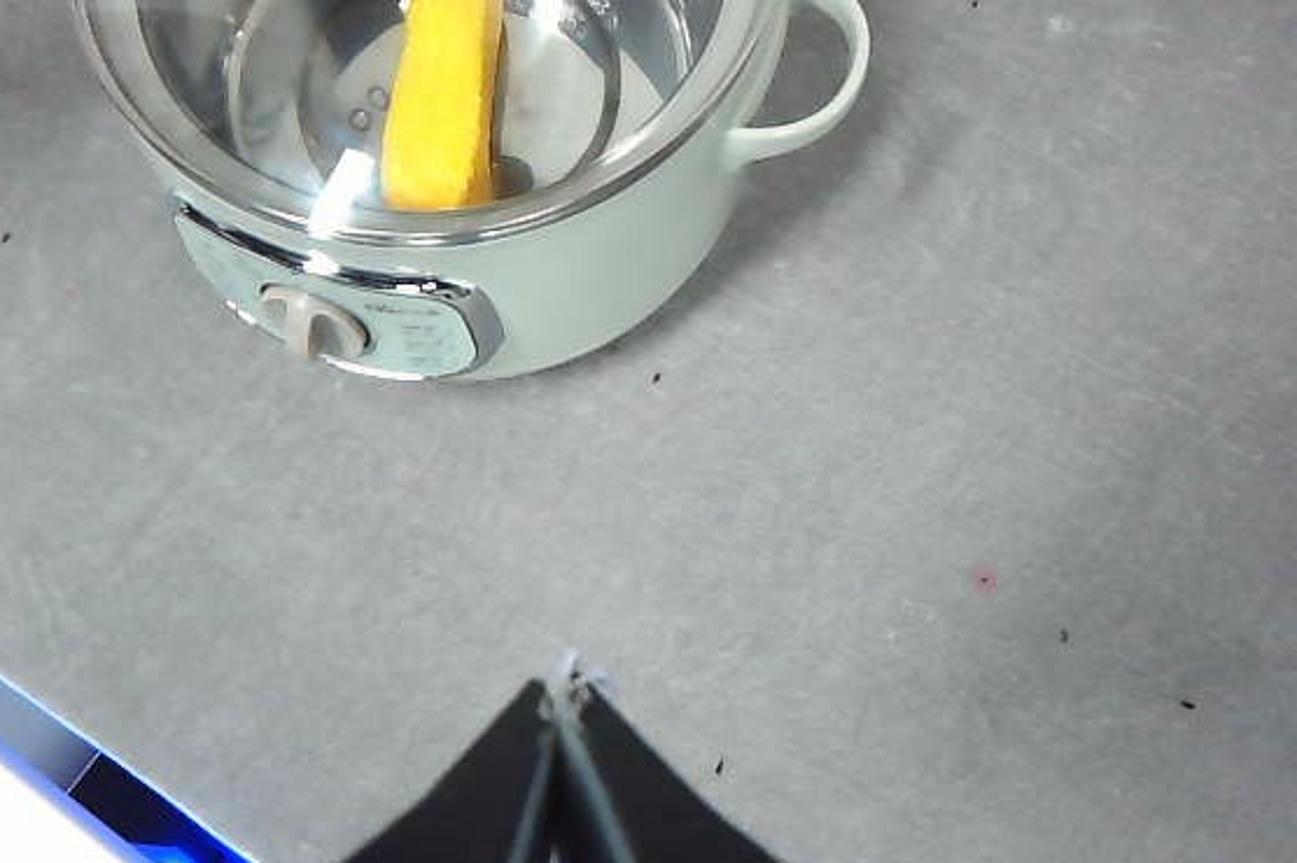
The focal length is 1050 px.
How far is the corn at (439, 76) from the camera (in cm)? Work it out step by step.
Real size: about 3.8 cm
Opposite edges: (395, 74), (497, 80)
Size in pixels = sqrt((497 - 395)^2 + (80 - 74)^2) = 102 px
Depth = focal length * real size / size in pixels = 1050 * 3.8 / 102 = 39.1 cm
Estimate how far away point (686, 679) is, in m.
0.423
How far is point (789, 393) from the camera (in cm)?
45.1
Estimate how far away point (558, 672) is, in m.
0.425
